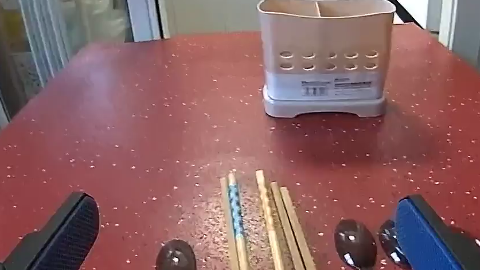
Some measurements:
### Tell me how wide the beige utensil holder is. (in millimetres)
145 millimeters

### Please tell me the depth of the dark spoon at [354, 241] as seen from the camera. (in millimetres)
253 millimeters

